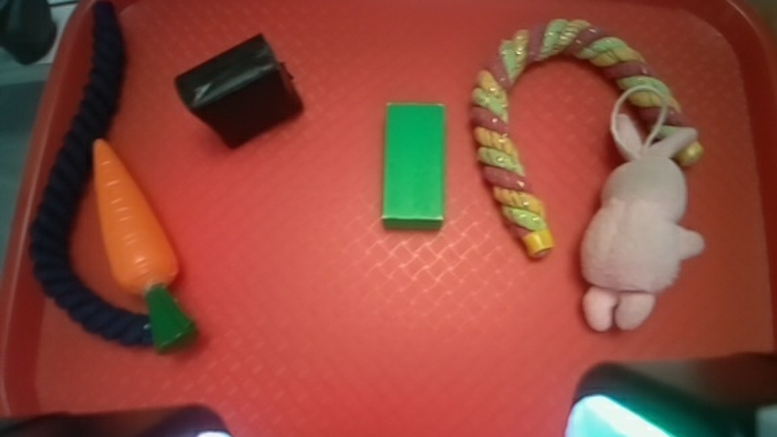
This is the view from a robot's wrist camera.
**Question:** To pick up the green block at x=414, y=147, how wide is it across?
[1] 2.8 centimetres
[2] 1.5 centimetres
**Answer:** [1]

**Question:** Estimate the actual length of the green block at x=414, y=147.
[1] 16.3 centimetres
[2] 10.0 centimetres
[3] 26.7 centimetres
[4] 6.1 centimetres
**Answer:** [4]

